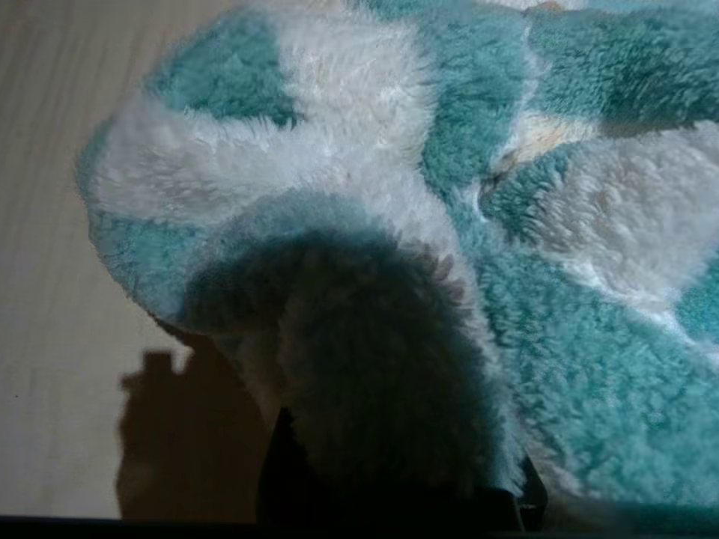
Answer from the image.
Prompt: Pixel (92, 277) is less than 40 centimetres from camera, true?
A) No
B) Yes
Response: B

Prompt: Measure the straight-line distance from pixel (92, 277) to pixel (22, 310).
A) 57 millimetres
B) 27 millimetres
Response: B

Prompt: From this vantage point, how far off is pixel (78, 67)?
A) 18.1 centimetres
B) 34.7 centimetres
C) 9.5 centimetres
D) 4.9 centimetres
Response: A

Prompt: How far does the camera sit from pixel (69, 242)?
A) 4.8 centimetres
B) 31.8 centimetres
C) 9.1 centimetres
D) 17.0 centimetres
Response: D

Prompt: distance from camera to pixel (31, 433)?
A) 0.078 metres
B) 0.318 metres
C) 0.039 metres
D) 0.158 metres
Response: D

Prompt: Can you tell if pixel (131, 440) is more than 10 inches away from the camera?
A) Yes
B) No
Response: B

